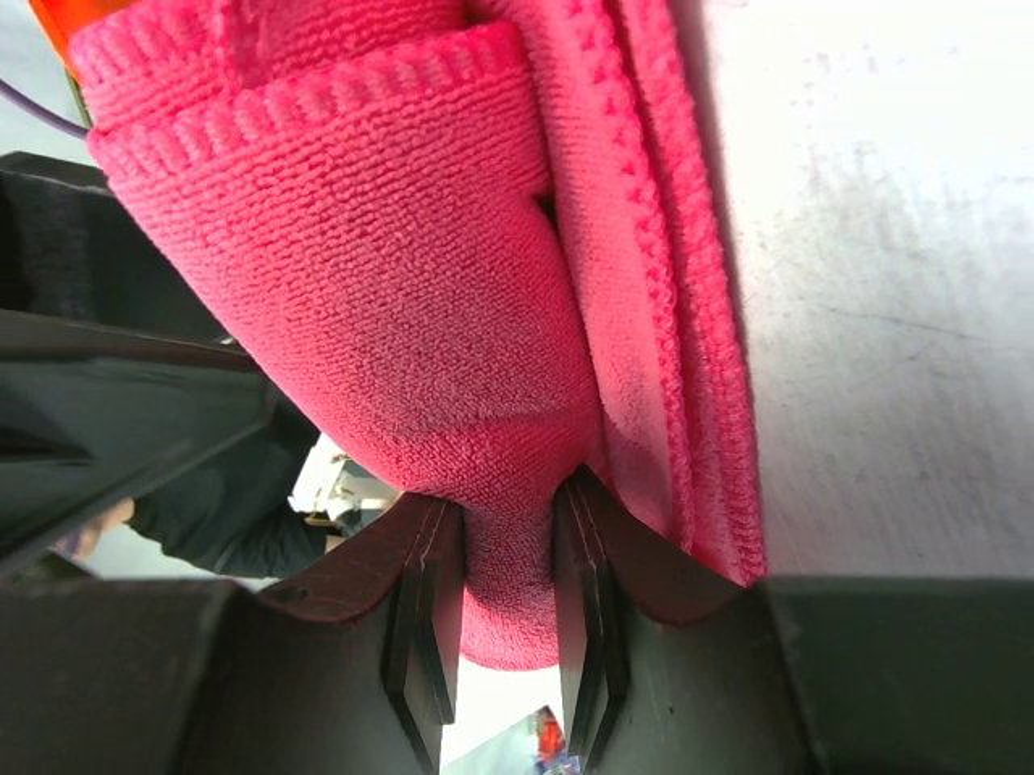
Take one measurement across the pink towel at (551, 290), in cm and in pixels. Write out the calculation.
Actual size ≈ 6.8 cm
Endpoints: (250, 351), (720, 257)
Apparent size = sqrt((720 - 250)^2 + (351 - 257)^2) = 479 px
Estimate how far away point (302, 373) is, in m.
0.098
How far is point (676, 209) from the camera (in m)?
0.078
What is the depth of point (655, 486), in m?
0.113
